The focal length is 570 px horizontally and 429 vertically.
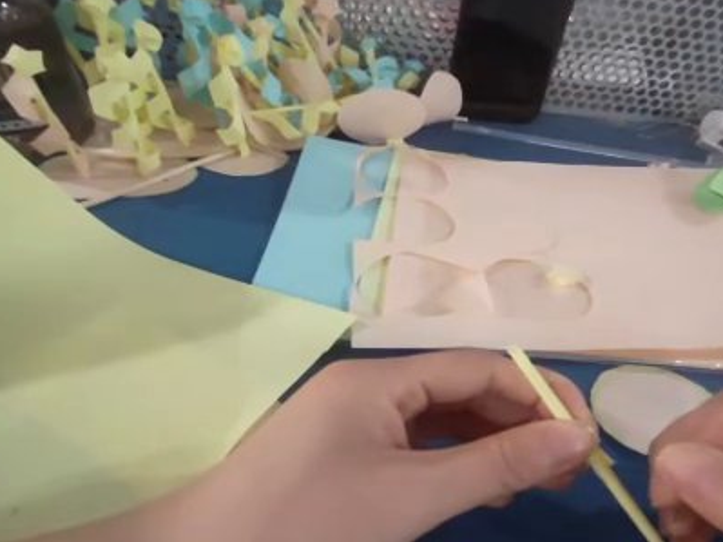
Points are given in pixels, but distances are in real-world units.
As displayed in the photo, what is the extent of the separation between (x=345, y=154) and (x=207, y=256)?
0.447ft

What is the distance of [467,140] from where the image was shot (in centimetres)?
42.9

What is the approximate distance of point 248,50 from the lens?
0.371m

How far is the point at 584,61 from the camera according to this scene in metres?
0.439

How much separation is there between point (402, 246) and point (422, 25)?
0.885 ft

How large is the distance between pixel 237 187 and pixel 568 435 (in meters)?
0.277

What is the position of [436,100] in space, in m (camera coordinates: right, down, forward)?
(0.054, -0.158, 0.405)

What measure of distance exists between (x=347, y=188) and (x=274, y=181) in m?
0.050

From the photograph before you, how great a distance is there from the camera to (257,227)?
1.064 ft

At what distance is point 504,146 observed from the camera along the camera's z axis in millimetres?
424

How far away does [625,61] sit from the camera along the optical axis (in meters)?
0.439

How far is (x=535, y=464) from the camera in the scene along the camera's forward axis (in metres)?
0.142

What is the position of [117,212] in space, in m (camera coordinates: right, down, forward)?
(-0.130, -0.041, 0.329)

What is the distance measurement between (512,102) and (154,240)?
0.306 meters

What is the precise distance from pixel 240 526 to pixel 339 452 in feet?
0.098

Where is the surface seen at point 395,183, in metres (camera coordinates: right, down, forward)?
(0.023, -0.072, 0.360)

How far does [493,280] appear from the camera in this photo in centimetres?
28.9

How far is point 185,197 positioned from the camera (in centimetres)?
34.8
